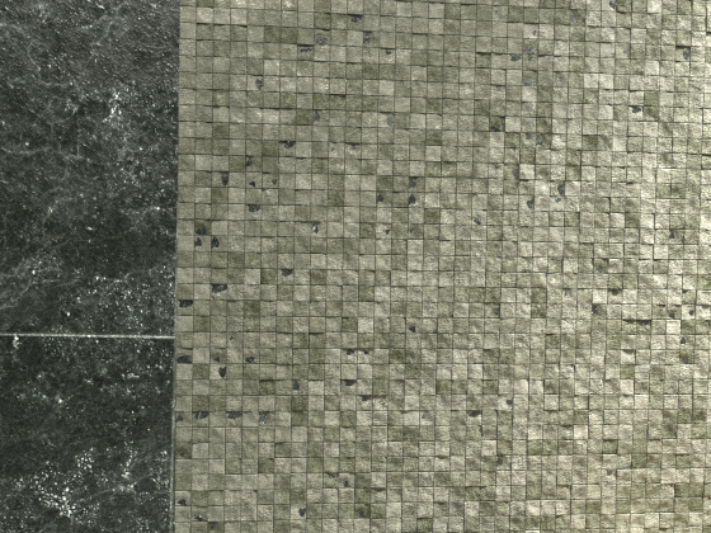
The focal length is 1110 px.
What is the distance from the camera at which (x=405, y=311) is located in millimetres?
1468

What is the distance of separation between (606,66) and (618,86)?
0.03 meters

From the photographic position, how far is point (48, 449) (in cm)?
151

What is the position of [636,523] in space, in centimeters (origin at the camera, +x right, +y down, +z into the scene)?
(38, 35, 148)

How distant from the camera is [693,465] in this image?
1470 millimetres

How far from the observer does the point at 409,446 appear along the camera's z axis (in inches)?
58.5

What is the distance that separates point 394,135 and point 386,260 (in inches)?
6.4

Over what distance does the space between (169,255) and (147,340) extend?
11 centimetres

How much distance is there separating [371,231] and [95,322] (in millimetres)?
358

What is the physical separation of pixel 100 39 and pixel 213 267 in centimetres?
31

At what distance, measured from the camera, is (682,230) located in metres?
1.44

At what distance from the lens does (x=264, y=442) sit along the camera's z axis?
149 centimetres

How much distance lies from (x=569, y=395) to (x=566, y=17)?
1.65ft

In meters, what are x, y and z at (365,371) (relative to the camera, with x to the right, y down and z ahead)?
(0.01, 0.14, 1.48)

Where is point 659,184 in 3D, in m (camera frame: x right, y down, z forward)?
(0.40, -0.11, 1.43)

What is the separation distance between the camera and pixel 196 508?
1504 mm

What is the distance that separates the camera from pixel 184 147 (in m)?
1.46

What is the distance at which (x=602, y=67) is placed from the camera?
142cm
